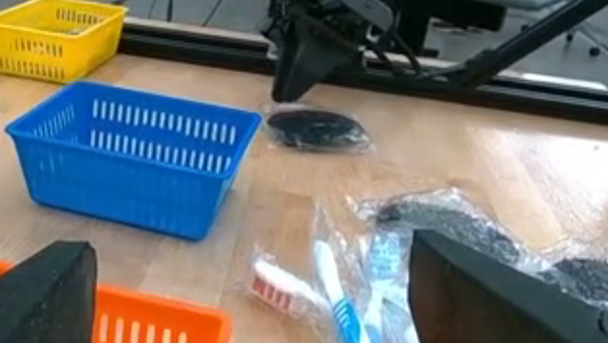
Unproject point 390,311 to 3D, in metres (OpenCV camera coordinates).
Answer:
(0.043, 0.073, 0.346)

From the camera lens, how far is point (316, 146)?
580 millimetres

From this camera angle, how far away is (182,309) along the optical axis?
26.4 centimetres

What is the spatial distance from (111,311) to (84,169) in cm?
14.7

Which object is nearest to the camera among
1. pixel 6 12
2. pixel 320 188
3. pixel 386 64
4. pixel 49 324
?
pixel 49 324

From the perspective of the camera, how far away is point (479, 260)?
9.7 centimetres

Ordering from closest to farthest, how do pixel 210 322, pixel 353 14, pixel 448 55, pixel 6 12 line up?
pixel 210 322 → pixel 353 14 → pixel 6 12 → pixel 448 55

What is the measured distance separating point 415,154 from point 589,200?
0.143 m

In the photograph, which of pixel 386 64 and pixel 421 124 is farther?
pixel 386 64

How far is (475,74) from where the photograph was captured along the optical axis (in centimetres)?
76.2

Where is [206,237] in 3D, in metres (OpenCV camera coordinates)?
(-0.066, 0.044, 0.419)

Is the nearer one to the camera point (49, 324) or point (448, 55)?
point (49, 324)

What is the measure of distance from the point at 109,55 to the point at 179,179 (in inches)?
15.07

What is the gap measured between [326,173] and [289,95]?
107 mm

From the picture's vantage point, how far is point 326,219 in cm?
46.2

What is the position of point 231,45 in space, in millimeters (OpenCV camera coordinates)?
(-94, -160, 789)

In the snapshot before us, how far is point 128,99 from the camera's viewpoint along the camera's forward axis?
0.480 meters

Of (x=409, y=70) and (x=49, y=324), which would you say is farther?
(x=409, y=70)

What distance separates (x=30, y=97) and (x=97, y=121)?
0.453ft

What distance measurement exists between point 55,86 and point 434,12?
2.614ft

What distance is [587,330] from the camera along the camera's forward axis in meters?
0.076

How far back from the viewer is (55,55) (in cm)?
60.0

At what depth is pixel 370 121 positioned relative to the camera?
2.170 feet
